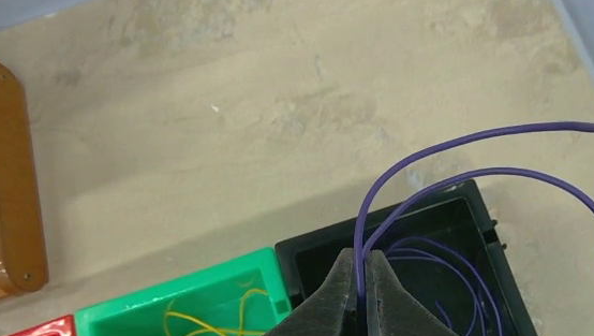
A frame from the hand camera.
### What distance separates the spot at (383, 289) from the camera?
4.0 inches

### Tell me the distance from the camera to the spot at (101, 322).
10.8 inches

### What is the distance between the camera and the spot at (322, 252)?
10.3 inches

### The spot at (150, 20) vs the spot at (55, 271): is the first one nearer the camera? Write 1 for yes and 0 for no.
0

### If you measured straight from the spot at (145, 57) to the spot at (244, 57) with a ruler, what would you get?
3.4 inches

